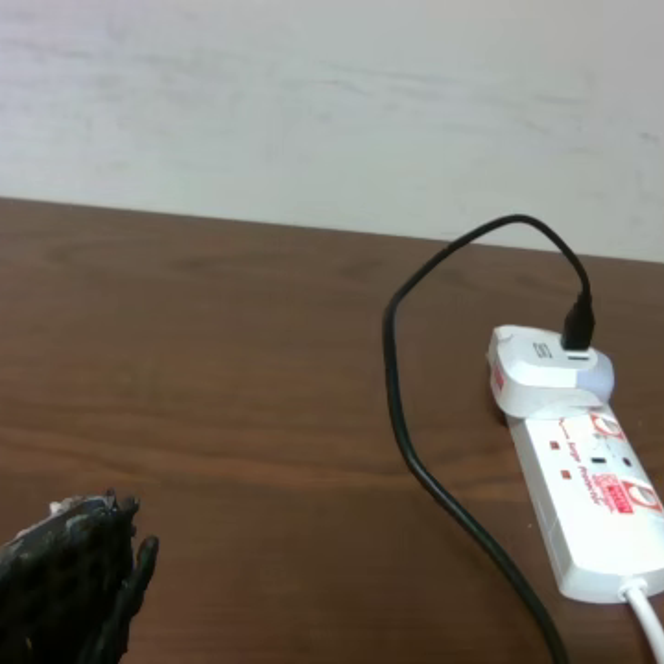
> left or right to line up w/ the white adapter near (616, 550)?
right
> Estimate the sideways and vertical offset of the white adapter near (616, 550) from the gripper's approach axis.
right by 0.088 metres and down by 0.133 metres
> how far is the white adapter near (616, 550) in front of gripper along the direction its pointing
0.134 metres
